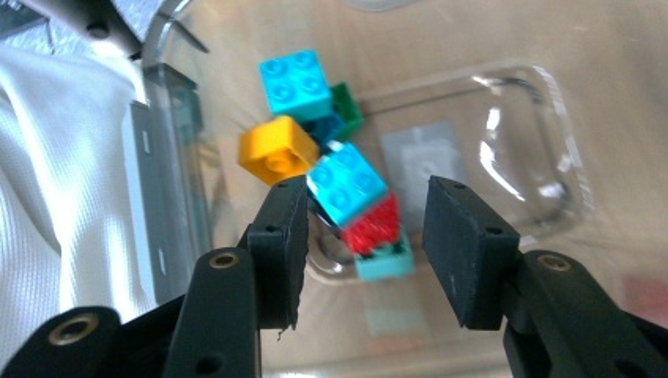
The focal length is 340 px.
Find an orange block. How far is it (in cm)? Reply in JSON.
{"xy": [279, 151], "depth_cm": 17.4}
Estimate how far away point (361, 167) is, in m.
0.17
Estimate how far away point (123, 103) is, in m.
0.29
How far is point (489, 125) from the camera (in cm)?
23.9
